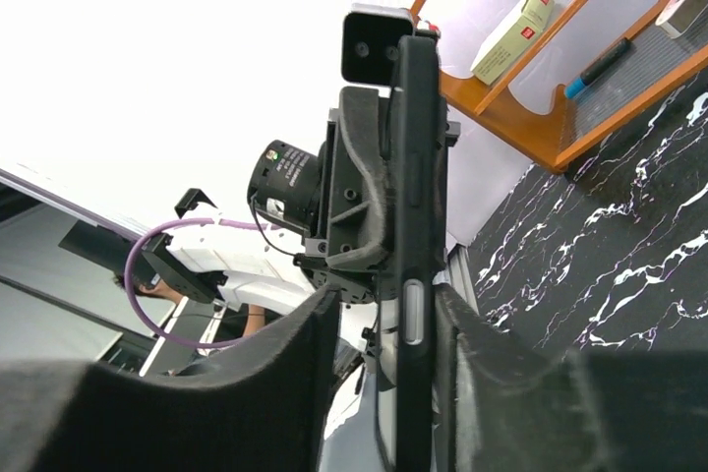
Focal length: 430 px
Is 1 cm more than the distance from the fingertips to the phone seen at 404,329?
no
